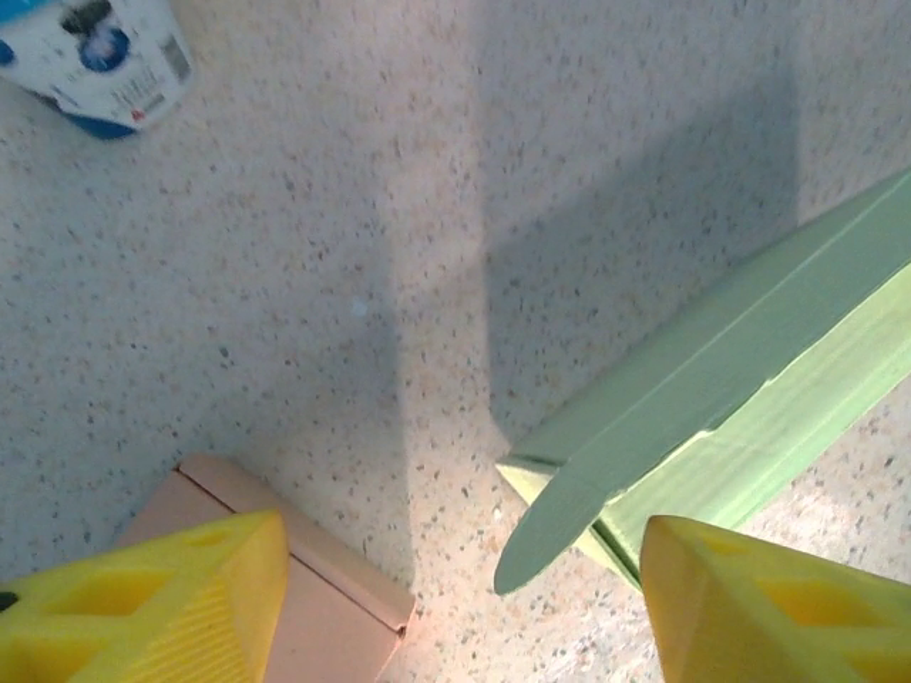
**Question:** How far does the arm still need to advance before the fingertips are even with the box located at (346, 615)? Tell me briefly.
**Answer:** 0.057m ahead.

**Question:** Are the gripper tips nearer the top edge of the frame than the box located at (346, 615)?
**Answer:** Yes.

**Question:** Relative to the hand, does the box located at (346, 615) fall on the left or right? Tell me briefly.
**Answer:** Going by the photo, left.

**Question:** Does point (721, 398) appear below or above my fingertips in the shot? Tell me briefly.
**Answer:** In the shot, point (721, 398) is above the fingertips.

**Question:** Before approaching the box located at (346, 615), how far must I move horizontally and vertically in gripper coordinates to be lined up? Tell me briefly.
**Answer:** The gripper should go 0.040m left and 0.097m down.

